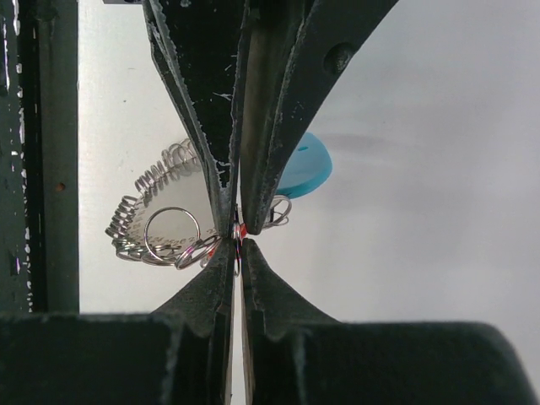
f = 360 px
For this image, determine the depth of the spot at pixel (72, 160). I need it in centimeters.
29.8 centimeters
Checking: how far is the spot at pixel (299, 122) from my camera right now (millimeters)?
105 millimeters
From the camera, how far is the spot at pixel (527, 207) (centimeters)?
38.8 centimeters
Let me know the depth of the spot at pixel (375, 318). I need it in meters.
0.391 meters
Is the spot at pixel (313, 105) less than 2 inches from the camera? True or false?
false
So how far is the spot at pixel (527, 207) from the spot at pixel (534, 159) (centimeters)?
5.1 centimeters
